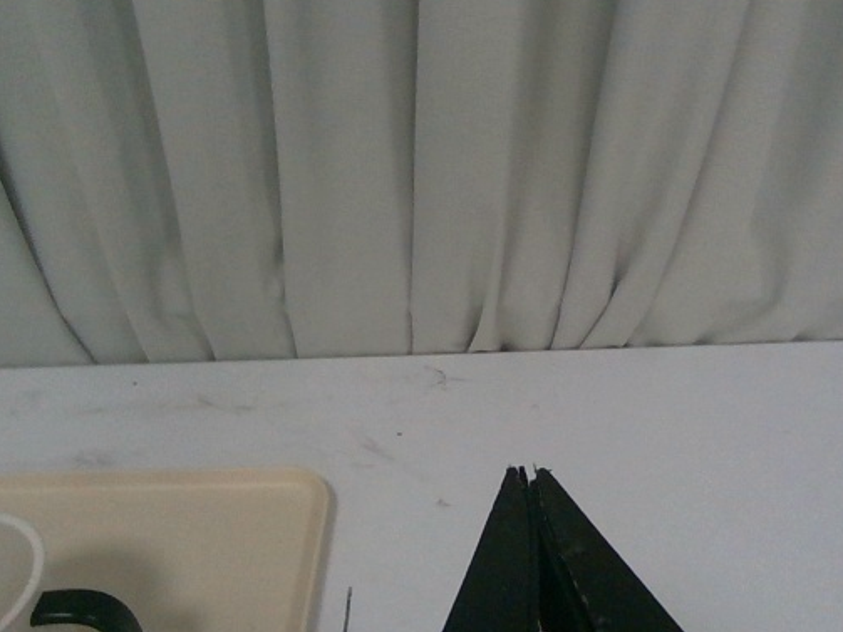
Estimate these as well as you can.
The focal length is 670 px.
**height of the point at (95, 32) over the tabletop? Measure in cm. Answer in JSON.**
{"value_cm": 26.9}

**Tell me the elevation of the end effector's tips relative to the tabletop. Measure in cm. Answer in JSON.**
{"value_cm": 25.7}

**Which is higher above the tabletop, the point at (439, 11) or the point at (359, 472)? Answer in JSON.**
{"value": "point at (439, 11)"}

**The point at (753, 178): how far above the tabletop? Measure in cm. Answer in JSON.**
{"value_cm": 16.3}

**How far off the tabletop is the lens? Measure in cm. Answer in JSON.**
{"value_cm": 32.9}

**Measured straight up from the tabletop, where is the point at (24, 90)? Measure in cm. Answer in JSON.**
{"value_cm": 23.3}

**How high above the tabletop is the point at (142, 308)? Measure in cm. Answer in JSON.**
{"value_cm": 6.5}

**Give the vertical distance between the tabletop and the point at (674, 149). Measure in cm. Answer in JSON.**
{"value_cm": 18.9}

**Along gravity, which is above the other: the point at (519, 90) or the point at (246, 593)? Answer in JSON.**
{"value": "point at (519, 90)"}

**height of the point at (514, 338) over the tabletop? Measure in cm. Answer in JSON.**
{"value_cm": 1.5}

